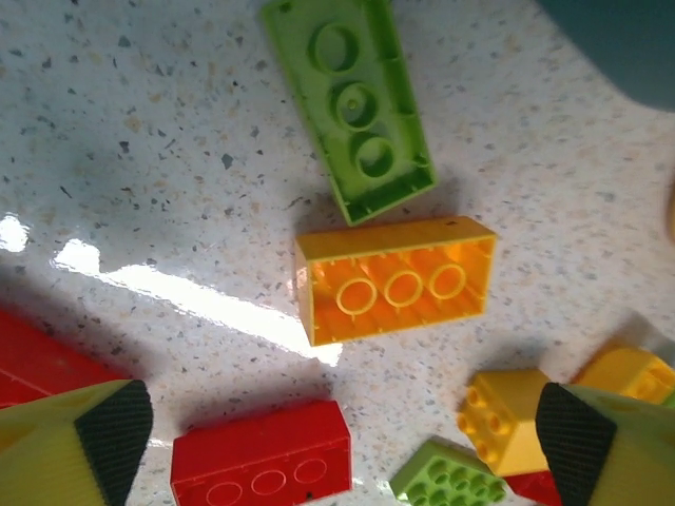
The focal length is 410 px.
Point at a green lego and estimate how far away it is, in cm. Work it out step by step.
Location: (341, 55)
Edge pixels: (304, 117), (406, 75)
Apparent size = sqrt((406 - 304)^2 + (117 - 75)^2) = 110 px
Physical size ≈ 3.1 cm
Depth = focal length * physical size / apparent size = 410 * 3.1 / 110 = 11.6 cm
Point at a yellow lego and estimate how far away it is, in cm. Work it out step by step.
Location: (373, 279)
Edge pixels: (391, 225), (404, 328)
Apparent size = sqrt((404 - 391)^2 + (328 - 225)^2) = 104 px
Physical size ≈ 3.5 cm
Depth = focal length * physical size / apparent size = 410 * 3.5 / 104 = 13.8 cm
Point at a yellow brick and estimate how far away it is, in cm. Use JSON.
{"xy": [627, 371], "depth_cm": 19.6}
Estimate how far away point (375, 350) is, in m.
0.169
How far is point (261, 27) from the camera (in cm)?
11.1
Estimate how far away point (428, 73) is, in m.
0.129
